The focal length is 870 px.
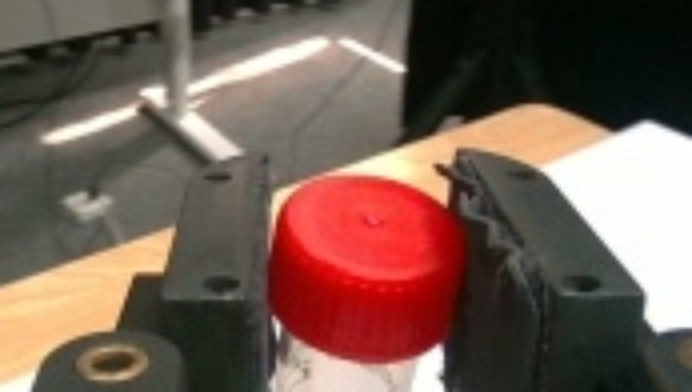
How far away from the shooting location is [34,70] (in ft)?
6.950

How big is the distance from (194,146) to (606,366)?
5.790 ft

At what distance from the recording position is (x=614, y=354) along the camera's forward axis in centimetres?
7.7

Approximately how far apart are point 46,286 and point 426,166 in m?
0.276

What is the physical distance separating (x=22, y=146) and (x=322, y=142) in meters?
0.640

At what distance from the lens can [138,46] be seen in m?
2.289

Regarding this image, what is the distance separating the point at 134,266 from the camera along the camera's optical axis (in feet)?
1.620

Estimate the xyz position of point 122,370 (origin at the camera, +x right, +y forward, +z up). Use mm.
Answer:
(-18, 69, -14)

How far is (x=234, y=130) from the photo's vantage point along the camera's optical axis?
1917 millimetres

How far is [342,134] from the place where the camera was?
1929mm

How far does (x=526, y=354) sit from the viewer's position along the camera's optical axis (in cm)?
7.8

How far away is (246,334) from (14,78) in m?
2.184

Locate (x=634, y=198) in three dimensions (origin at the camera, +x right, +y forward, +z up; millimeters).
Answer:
(179, 558, -1)

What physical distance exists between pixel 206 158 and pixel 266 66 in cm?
53.7

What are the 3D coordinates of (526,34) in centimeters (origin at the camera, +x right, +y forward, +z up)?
(32.3, 161.1, 29.5)

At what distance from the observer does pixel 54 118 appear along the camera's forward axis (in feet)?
6.293

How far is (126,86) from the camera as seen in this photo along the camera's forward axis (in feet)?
6.813
